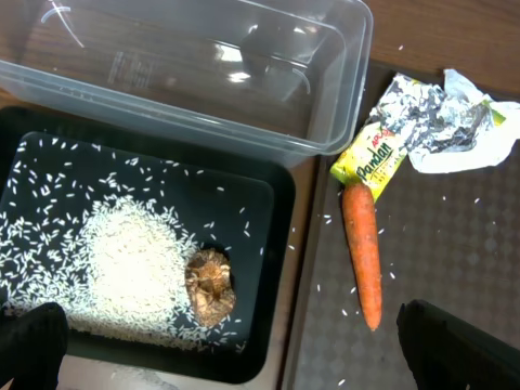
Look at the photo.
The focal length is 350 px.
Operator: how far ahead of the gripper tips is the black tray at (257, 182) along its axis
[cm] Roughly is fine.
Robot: 24 cm
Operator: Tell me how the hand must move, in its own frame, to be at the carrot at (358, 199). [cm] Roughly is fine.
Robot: right by 11 cm, down by 7 cm, forward by 22 cm
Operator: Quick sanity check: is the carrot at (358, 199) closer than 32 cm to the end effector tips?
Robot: yes
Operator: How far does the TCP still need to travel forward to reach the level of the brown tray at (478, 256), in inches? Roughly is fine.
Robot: 9 in
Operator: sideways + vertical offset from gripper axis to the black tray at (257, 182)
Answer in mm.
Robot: right by 22 mm, down by 67 mm
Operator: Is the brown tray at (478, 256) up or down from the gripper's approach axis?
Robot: down
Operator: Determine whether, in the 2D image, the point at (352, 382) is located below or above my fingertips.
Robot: below
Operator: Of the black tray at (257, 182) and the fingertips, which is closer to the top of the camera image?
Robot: the black tray at (257, 182)
